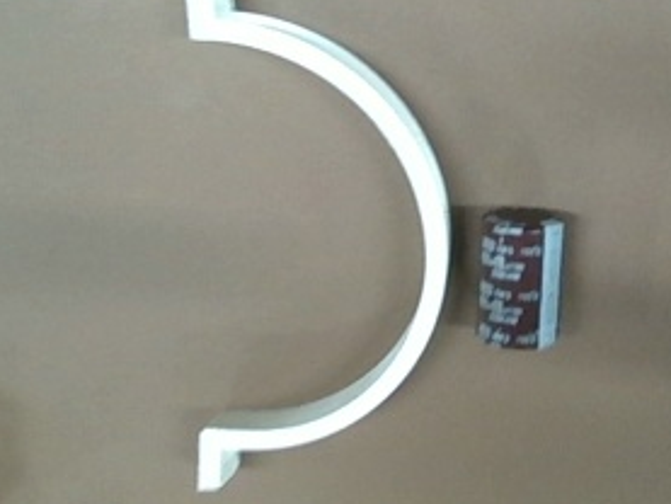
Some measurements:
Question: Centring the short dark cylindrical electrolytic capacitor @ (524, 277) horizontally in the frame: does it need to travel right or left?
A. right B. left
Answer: B.

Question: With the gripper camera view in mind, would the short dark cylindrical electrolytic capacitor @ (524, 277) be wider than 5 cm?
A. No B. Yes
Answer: A.

